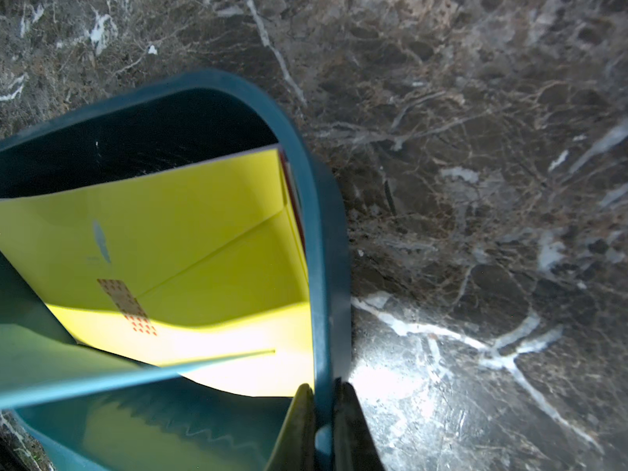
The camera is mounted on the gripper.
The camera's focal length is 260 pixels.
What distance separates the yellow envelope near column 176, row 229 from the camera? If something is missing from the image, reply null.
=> 11.8 centimeters
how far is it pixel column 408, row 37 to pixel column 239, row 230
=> 11.3 centimeters
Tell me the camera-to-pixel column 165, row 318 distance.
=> 13.9 centimeters
